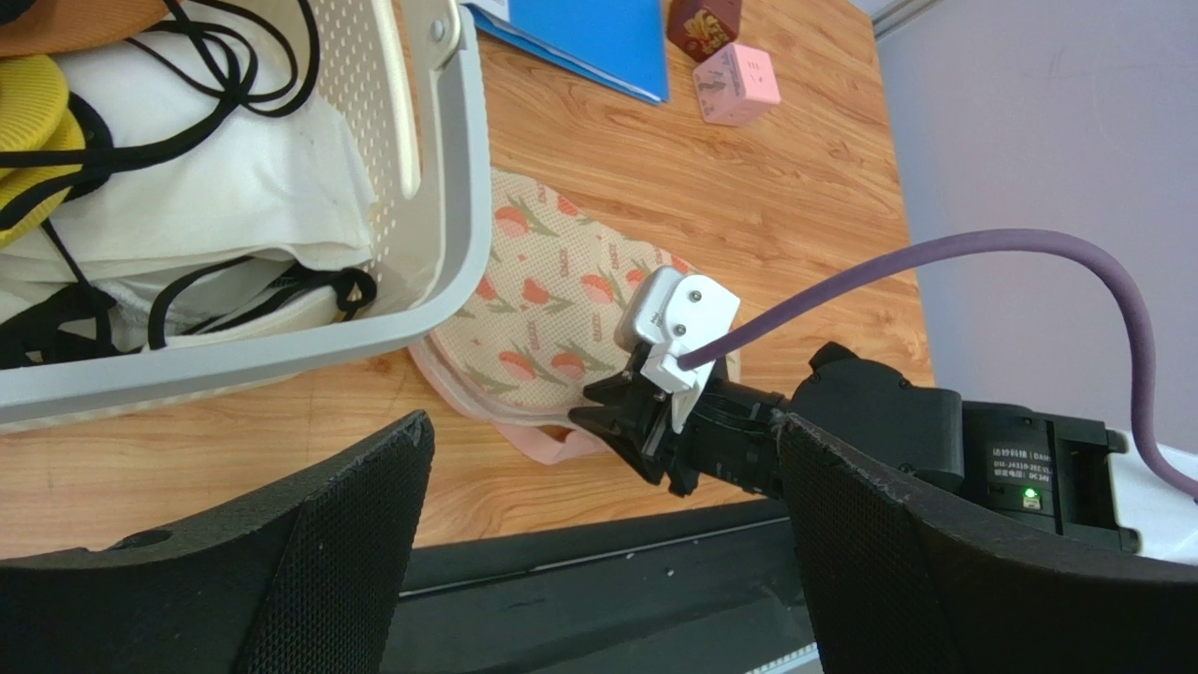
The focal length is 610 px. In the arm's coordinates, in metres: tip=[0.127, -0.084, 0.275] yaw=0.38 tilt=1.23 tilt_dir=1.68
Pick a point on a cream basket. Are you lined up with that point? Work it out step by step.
Cream basket: at (457, 170)
Spot straight below the gripper: (336, 468)
Error right in the picture: about -0.007 m (measured in the arm's xy plane; from this camera angle, the point appears right of the landing spot)
Error up in the picture: about 0.111 m
Picture right, in the arm's axes = (cos(yaw), sin(yaw)) = (cos(0.38), sin(0.38)) = (0.929, 0.371)
Picture up, in the arm's axes = (-sin(yaw), cos(yaw)) = (-0.371, 0.929)
Move = error right * picture right + error up * picture up = -0.007 * (0.929, 0.371) + 0.111 * (-0.371, 0.929) = (-0.048, 0.101) m
Target = tip + move = (0.127, -0.084) + (-0.048, 0.101) = (0.079, 0.017) m
Length of the move = sqrt((-0.048)^2 + 0.101^2) = 0.112 m
Lined up (within 0.02 m)? 0.112 >= 0.02, so no
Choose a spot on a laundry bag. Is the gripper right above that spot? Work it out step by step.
Laundry bag: at (541, 303)
Spot straight below the gripper: (336, 468)
Error right in the picture: about 0.122 m
Error up in the picture: about 0.122 m
Picture right, in the arm's axes = (cos(yaw), sin(yaw)) = (cos(0.38), sin(0.38)) = (0.929, 0.371)
Picture up, in the arm's axes = (-sin(yaw), cos(yaw)) = (-0.371, 0.929)
Move = error right * picture right + error up * picture up = 0.122 * (0.929, 0.371) + 0.122 * (-0.371, 0.929) = (0.068, 0.159) m
Target = tip + move = (0.127, -0.084) + (0.068, 0.159) = (0.195, 0.075) m
Length of the move = sqrt(0.068^2 + 0.159^2) = 0.173 m
Lined up (within 0.02 m)? 0.173 >= 0.02, so no
